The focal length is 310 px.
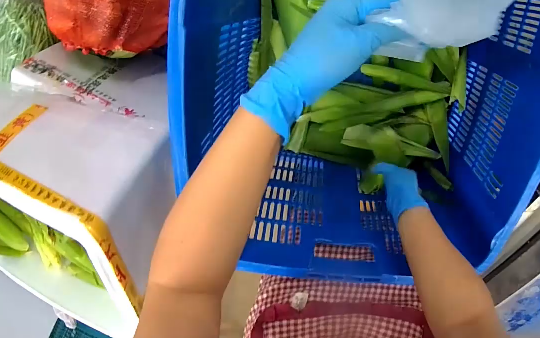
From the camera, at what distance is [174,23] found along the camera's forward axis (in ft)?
0.885

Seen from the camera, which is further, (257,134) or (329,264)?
(329,264)

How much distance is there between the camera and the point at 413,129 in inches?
21.48

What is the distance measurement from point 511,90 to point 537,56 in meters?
0.076

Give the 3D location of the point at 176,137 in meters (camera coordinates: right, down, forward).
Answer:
(-0.106, -0.036, 0.333)

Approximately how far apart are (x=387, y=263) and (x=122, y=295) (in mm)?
412

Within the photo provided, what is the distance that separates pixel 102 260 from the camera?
339mm

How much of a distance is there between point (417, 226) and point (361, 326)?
0.628 feet

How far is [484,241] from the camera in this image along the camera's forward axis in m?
0.367

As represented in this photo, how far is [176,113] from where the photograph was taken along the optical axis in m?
0.319

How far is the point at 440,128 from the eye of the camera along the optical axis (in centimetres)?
52.3

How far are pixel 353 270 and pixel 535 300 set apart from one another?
525 millimetres

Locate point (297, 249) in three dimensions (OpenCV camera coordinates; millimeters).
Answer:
(40, 121, 454)

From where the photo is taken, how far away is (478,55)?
1.451 ft

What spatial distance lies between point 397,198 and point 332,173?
0.667 ft

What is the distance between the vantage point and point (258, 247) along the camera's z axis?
0.457 m

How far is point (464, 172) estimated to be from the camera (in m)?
0.456

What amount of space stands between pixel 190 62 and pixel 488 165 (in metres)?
0.449

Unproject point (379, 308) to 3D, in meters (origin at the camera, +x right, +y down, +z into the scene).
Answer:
(0.168, 0.226, 0.436)
